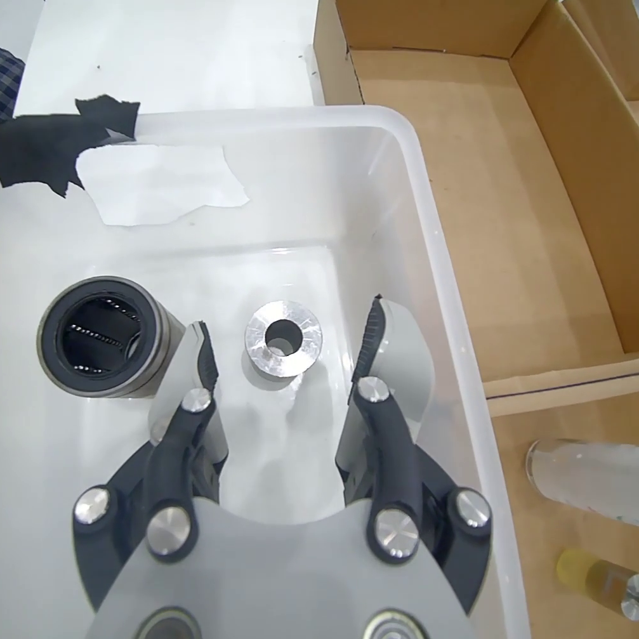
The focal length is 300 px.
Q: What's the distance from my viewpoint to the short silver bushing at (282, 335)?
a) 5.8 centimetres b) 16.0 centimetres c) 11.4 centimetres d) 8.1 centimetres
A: b)
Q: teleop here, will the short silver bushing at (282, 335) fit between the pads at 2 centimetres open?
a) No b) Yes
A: a)
